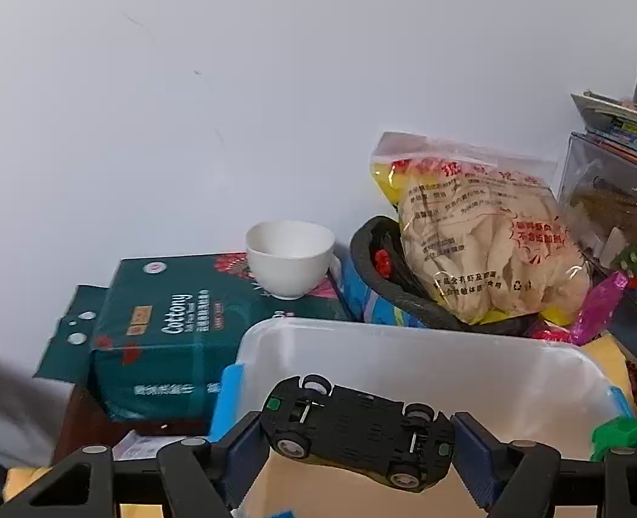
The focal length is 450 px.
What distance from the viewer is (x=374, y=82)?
51.8 centimetres

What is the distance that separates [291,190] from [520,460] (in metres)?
0.50

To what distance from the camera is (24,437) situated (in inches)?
25.68

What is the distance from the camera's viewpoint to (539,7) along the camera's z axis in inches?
19.29

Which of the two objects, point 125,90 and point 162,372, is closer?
point 162,372

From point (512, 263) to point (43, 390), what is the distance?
0.71 meters

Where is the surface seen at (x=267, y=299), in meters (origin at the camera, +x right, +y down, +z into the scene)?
(-0.055, 0.043, 0.481)

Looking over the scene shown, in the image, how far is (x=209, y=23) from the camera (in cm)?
45.3

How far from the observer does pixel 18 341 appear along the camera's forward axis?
575 mm

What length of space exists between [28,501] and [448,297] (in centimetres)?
42.3

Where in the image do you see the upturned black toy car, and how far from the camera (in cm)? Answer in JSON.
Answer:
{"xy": [355, 438], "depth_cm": 13.3}

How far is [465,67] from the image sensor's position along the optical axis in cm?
52.3

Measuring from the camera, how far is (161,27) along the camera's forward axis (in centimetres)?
44.3

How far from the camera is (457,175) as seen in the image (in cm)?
51.9

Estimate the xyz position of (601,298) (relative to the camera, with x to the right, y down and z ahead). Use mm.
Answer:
(306, 35, 419)

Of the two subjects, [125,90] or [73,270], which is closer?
[125,90]

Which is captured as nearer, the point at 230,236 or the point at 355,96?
the point at 355,96

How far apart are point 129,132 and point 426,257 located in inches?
14.75
